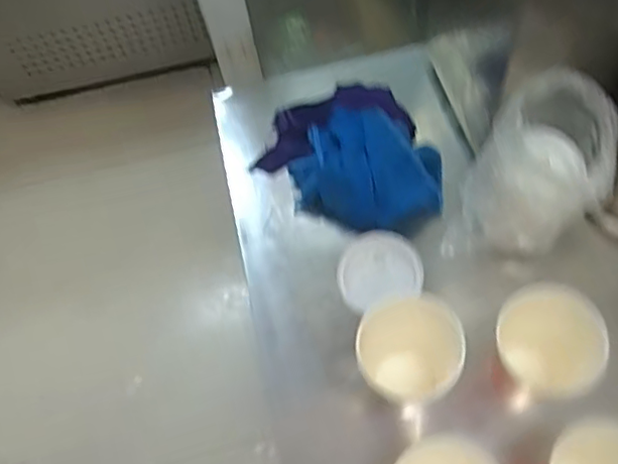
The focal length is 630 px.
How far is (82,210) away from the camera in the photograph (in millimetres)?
1771

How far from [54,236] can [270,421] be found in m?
0.799

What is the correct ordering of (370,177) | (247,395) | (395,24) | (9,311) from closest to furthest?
(370,177) → (395,24) → (247,395) → (9,311)

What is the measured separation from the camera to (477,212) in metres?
0.593

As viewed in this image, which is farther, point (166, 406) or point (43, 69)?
point (43, 69)

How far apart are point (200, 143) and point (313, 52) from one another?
0.749 m

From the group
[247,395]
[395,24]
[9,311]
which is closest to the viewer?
[395,24]

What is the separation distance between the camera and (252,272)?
2.210 feet

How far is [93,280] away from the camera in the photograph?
67.65 inches

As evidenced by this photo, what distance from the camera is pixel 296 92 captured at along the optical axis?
0.748m

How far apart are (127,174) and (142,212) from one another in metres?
0.119

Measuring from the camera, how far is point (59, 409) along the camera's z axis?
5.009ft

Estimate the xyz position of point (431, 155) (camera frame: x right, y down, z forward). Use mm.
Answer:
(135, -84, 682)

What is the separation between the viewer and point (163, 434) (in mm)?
1456

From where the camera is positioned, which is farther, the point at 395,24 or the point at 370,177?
the point at 395,24

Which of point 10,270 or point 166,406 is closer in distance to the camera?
point 166,406

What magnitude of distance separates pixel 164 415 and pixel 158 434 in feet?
0.149

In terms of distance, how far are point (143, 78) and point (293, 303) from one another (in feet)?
4.519

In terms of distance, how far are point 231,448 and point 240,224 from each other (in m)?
0.867

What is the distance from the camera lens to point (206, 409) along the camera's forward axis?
1.472m

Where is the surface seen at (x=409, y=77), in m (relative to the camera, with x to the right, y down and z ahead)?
(0.124, -0.190, 0.763)

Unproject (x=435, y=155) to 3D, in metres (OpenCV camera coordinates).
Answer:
(0.139, -0.084, 0.684)

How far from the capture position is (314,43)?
1.097 metres
